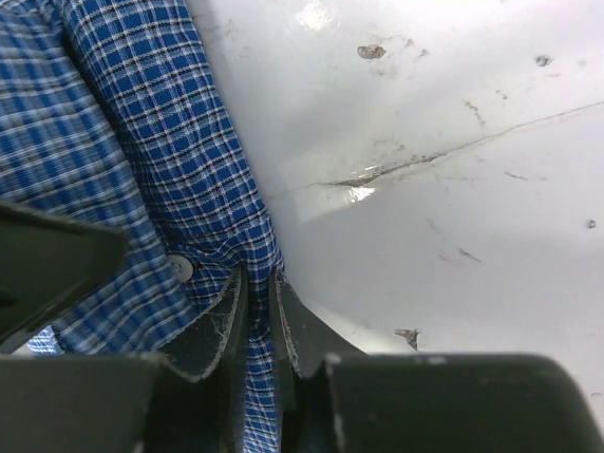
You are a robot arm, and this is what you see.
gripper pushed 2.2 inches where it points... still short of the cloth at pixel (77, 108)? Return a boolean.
false
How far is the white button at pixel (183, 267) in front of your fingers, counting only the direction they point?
0.3 inches
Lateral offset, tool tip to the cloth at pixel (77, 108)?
left by 2.2 inches
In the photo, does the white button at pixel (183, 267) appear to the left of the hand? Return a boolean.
true
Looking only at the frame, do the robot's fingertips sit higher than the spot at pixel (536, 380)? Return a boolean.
true
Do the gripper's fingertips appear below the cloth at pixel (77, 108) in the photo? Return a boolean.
true
